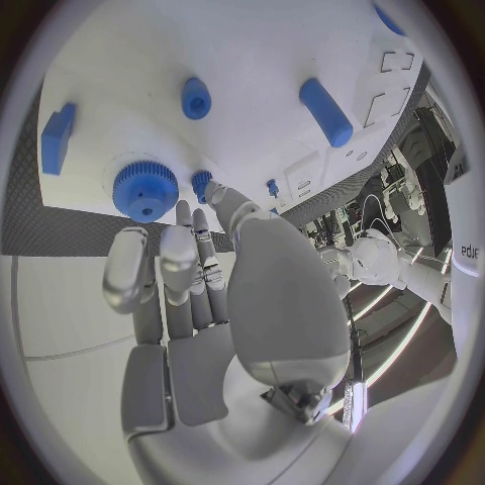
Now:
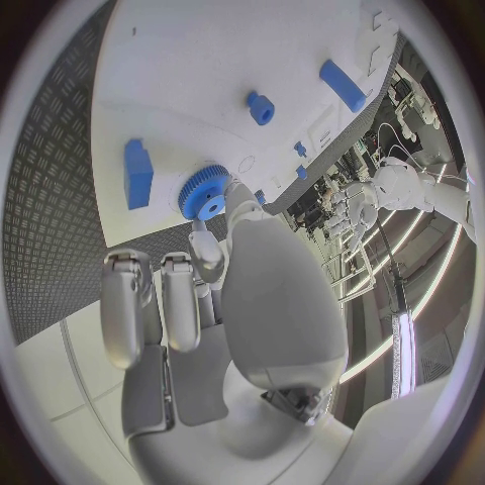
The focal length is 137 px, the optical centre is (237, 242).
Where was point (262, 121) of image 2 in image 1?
[191, 113]
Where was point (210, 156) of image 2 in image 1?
[149, 149]
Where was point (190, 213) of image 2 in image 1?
[122, 207]
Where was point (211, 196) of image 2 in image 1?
[144, 196]
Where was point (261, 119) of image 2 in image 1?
[189, 109]
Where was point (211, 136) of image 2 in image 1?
[151, 126]
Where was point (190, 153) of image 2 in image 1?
[125, 137]
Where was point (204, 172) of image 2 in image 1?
[142, 166]
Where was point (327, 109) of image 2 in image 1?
[311, 155]
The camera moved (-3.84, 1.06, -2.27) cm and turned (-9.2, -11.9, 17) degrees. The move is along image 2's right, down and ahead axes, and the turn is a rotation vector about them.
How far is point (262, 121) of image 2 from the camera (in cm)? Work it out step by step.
Match in image 1: (191, 113)
Lens distortion: too large to triangulate
Depth ≈ 6.7 cm
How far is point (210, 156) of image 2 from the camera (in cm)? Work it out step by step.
Match in image 1: (149, 149)
Lens distortion: too large to triangulate
Depth ≈ 10.6 cm
